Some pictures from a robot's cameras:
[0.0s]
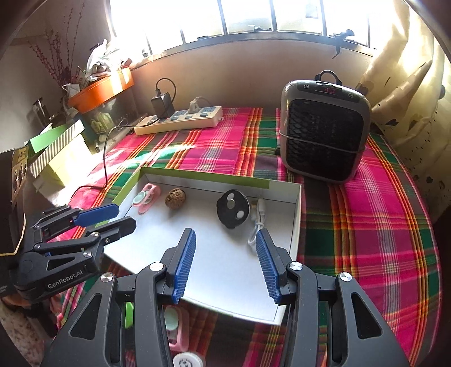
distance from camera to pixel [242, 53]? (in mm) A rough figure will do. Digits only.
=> 373
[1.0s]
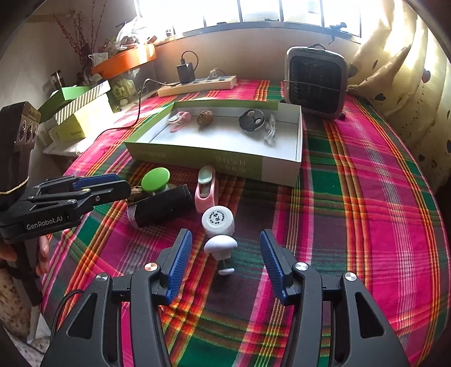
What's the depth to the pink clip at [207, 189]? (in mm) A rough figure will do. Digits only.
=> 168
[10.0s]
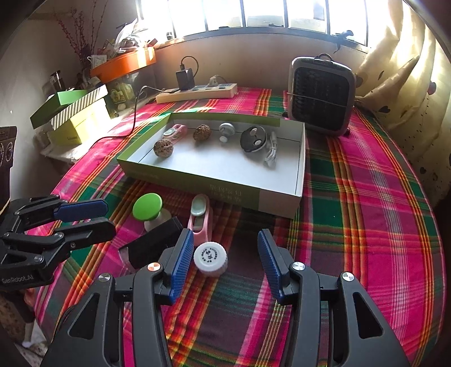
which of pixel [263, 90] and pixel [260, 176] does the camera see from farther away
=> pixel [263, 90]
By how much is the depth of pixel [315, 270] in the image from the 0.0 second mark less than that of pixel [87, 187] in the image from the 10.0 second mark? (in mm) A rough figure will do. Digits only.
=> 95
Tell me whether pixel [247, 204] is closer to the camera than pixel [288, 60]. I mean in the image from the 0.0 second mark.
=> Yes
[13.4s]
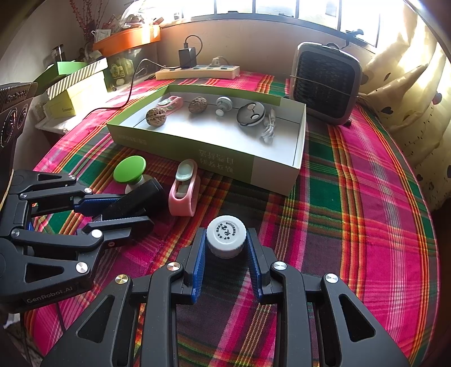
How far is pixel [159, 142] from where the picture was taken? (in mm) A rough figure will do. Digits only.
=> 169
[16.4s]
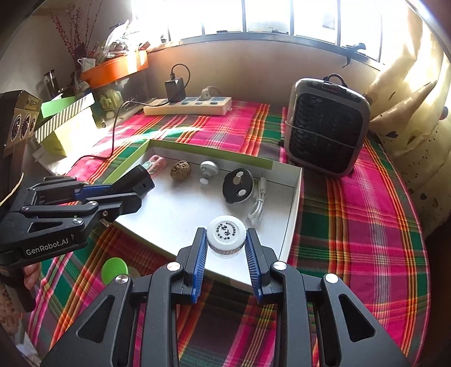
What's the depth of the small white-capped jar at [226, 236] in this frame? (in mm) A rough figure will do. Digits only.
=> 111
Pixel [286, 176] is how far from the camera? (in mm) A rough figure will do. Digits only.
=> 212
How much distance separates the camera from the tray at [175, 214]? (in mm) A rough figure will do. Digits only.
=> 204
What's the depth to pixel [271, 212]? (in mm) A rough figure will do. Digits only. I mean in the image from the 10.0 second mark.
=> 169
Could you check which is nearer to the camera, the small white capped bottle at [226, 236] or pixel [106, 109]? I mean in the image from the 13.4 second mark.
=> small white capped bottle at [226, 236]
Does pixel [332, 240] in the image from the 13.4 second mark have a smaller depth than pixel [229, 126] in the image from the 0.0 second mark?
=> Yes
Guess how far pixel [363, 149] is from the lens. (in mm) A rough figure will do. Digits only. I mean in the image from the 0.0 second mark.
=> 157
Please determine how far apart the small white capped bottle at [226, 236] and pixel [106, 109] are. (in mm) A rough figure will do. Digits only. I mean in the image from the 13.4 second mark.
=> 422
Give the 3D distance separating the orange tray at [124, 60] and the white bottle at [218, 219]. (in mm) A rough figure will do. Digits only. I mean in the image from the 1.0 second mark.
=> 644
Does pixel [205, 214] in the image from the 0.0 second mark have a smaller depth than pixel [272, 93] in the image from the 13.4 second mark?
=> Yes
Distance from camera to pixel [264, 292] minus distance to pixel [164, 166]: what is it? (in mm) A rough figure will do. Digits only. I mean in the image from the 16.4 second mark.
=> -196
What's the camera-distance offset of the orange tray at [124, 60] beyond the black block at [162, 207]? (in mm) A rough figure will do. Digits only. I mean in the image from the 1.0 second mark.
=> 253
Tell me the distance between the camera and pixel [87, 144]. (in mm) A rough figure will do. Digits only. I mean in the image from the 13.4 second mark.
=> 225
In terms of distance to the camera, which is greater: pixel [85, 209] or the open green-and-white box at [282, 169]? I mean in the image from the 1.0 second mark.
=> open green-and-white box at [282, 169]
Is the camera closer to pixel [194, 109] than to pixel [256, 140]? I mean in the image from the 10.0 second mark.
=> No
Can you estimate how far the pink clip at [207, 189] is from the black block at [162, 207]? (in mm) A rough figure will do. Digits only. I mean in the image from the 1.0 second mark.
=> 47
